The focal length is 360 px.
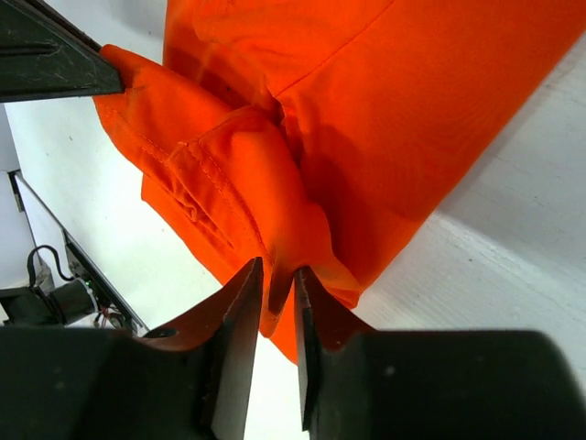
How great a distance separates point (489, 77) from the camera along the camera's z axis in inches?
5.06

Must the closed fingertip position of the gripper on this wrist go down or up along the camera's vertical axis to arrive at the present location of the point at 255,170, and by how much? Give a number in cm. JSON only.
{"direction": "up", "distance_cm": 4.3}

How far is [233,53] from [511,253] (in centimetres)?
18.0

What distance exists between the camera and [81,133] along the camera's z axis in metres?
0.416

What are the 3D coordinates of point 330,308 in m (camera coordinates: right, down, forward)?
(0.010, 0.022, 0.093)

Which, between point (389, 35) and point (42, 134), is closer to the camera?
point (389, 35)

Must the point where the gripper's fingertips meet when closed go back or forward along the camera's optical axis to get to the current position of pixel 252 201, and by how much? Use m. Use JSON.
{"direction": "forward", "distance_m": 0.023}

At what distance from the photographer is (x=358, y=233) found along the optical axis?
0.612 ft

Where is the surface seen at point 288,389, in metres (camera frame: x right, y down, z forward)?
(-0.004, 0.143, 0.313)

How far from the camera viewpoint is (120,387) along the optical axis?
0.104 ft

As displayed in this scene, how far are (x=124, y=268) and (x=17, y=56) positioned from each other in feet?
1.108

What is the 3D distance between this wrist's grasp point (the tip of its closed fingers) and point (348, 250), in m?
0.057

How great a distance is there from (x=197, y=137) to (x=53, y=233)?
0.623 meters

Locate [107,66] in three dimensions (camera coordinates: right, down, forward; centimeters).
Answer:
(-10.1, -8.6, 19.3)

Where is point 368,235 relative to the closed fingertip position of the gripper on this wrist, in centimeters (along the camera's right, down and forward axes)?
(4.5, -1.2, 3.5)

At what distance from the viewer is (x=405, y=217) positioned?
0.560ft

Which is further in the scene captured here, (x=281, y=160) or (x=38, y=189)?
(x=38, y=189)

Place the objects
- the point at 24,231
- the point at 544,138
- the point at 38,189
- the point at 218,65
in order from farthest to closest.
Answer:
the point at 24,231 → the point at 38,189 → the point at 218,65 → the point at 544,138

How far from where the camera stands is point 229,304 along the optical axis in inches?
3.74

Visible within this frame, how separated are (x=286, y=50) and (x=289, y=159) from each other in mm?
50

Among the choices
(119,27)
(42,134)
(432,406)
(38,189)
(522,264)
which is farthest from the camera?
(38,189)

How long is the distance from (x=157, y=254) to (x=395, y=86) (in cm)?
32.5

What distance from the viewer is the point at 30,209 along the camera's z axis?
0.717 metres

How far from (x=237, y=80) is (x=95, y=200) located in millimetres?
336

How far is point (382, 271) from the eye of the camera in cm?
19.2

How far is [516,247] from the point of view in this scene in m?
0.152
